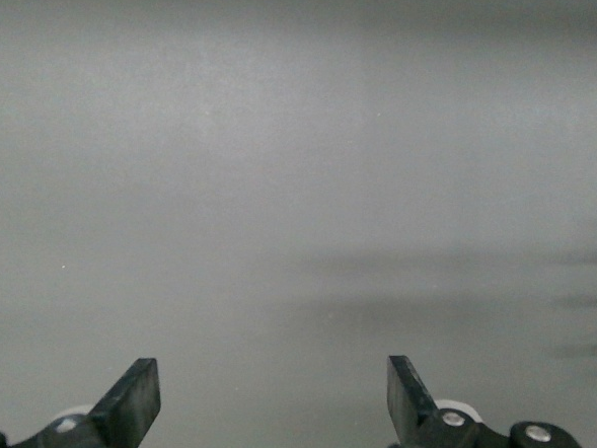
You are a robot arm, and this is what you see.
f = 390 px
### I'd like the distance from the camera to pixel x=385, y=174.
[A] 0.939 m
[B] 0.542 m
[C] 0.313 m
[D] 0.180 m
[B] 0.542 m

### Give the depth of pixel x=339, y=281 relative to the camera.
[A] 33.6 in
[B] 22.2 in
[B] 22.2 in

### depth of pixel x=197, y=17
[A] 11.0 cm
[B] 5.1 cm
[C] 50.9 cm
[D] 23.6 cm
[C] 50.9 cm

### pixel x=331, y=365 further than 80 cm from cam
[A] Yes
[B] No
[B] No

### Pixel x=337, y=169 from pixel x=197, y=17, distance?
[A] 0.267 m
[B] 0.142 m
[A] 0.267 m

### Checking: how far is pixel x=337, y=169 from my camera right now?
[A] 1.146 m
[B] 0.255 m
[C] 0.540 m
[C] 0.540 m

